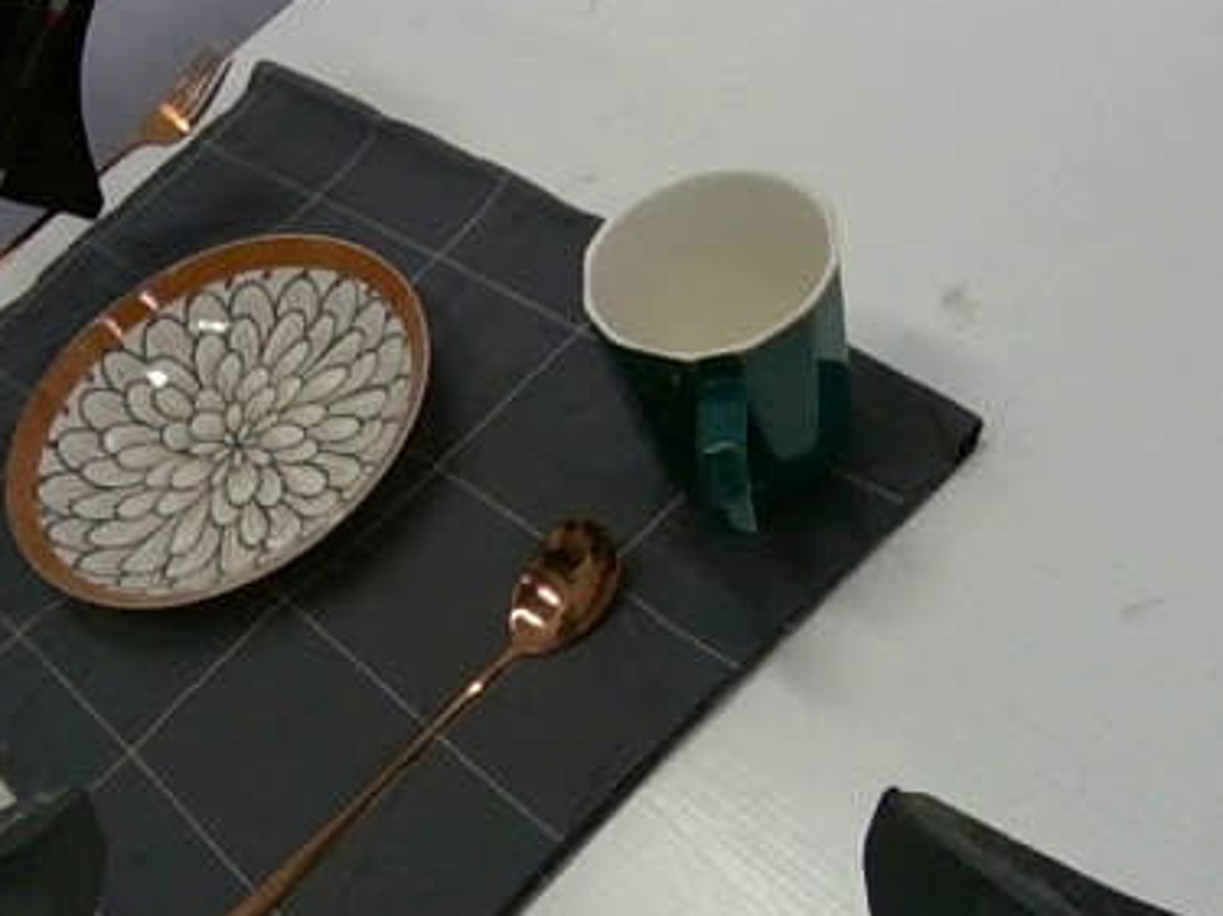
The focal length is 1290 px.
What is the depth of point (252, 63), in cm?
75.6
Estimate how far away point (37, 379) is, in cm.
66.8
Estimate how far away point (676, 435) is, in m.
0.44
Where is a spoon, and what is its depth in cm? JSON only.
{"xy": [562, 601], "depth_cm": 47.7}
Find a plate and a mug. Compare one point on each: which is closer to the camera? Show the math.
Plate: pixel (213, 425), depth ~ 59.7 cm
Mug: pixel (715, 278), depth ~ 43.4 cm
Depths: 43.4 < 59.7
Closer: mug
